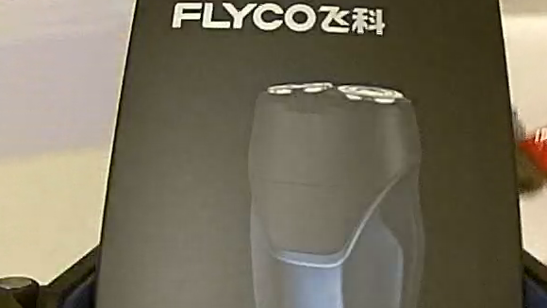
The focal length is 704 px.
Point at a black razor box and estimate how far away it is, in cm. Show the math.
Location: (314, 195)
Edges: (107, 201), (517, 207)
Size in pixels = sqrt((517 - 107)^2 + (207 - 201)^2) = 410 px
Actual size: about 7.4 cm
Depth = focal length * actual size / size in pixels = 704 * 7.4 / 410 = 12.7 cm
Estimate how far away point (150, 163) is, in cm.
12.4
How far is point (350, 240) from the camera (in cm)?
11.7
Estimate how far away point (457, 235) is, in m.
0.119
